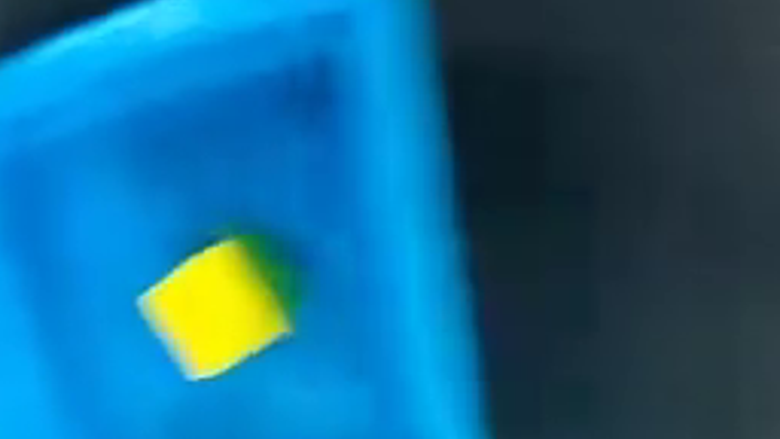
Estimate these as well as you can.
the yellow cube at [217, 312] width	3.8 cm.
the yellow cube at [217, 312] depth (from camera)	17.5 cm.
